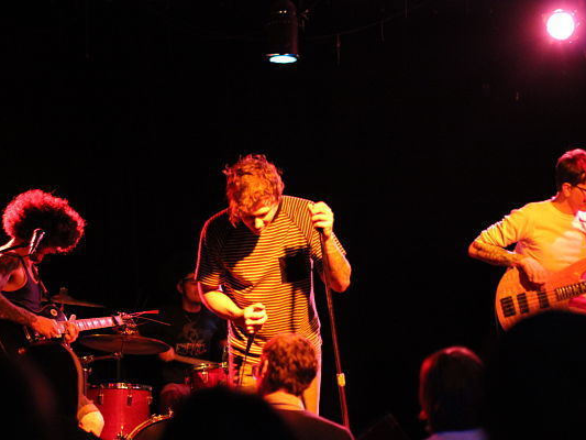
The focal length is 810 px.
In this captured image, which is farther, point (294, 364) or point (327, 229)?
point (327, 229)

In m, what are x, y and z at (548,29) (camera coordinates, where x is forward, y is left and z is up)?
(7.17, -2.26, 1.69)

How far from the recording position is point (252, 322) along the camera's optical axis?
457cm

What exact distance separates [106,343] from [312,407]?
343 centimetres

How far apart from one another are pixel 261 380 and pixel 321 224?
3.32ft

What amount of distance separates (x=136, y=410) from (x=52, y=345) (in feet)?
7.23

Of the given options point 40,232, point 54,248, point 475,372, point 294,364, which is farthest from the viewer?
point 54,248

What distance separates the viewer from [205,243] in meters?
5.06

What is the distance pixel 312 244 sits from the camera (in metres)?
4.91

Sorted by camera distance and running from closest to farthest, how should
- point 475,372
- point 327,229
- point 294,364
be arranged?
1. point 475,372
2. point 294,364
3. point 327,229

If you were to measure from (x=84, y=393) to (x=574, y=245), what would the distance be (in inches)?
161

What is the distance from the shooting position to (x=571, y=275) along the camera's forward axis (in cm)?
596

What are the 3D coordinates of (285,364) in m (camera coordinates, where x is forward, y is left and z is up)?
(3.74, 0.04, -0.67)

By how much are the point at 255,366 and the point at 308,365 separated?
3.71 feet

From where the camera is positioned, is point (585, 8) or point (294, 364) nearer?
point (294, 364)

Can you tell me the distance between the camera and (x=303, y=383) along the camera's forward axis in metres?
3.75

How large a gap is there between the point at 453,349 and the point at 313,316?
203 centimetres

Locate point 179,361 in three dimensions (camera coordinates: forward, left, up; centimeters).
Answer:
(867, 122, -152)

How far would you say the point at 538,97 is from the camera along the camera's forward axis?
7795mm

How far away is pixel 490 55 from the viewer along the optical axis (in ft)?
25.9

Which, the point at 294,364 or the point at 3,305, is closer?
the point at 294,364

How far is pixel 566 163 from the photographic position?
602cm

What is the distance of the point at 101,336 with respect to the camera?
24.6 feet
